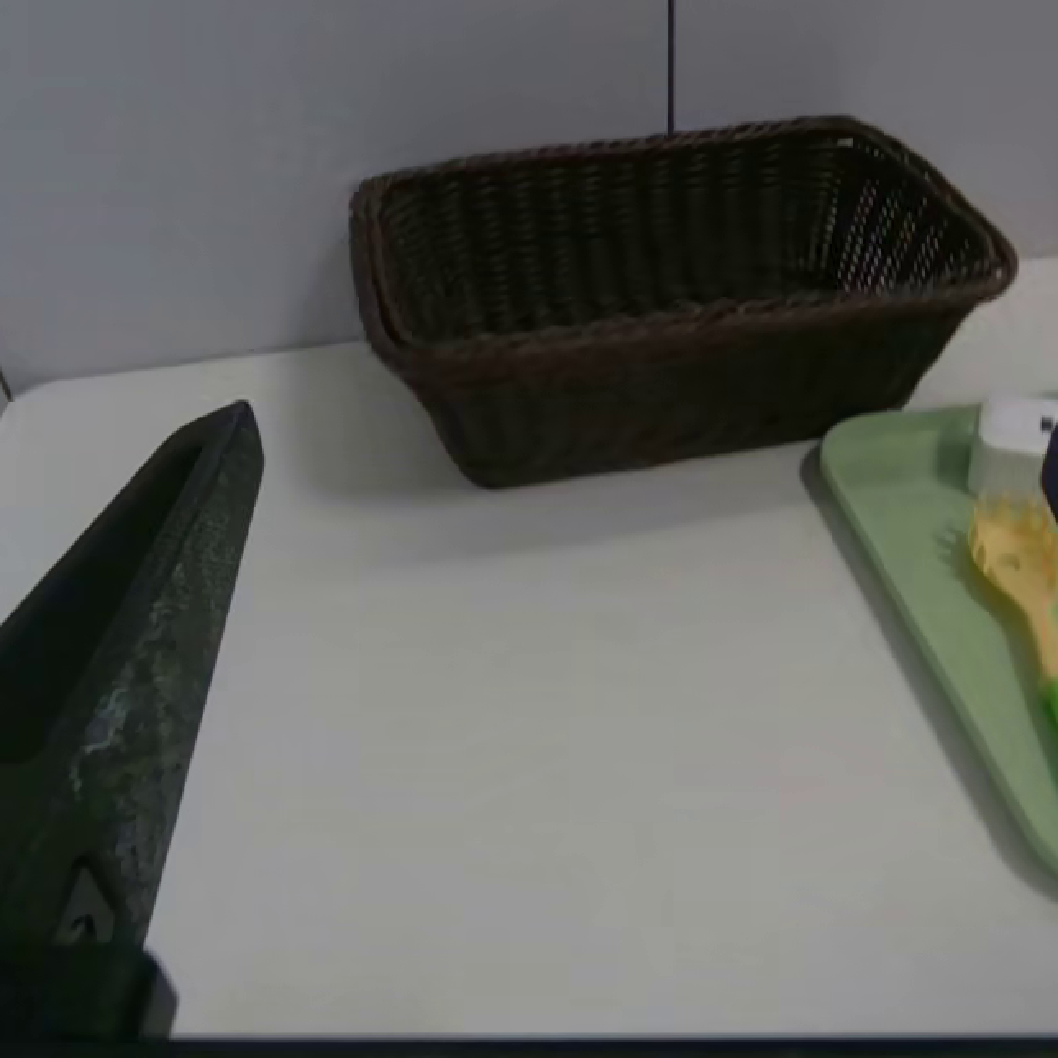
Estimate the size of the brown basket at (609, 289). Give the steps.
True size: about 28.8 cm
Edges: (369, 339), (1007, 245)
Size in the image = sqrt((1007 - 369)^2 + (339 - 245)^2) = 645 px
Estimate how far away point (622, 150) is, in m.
0.58
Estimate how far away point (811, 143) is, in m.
0.59
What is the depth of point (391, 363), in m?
0.43
